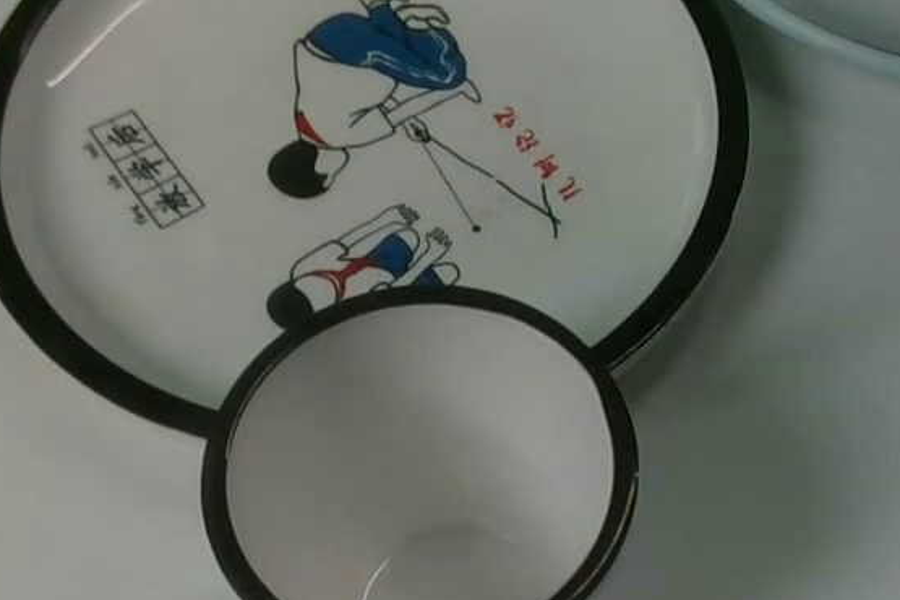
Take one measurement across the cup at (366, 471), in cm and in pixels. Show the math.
Actual size ~ 7.5 cm
Edges: (221, 413), (608, 568)
Size in pixels = sqrt((608 - 221)**2 + (568 - 413)**2) = 417 px
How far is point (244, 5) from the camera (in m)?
0.39
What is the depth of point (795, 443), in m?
0.35
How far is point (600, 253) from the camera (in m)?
0.36
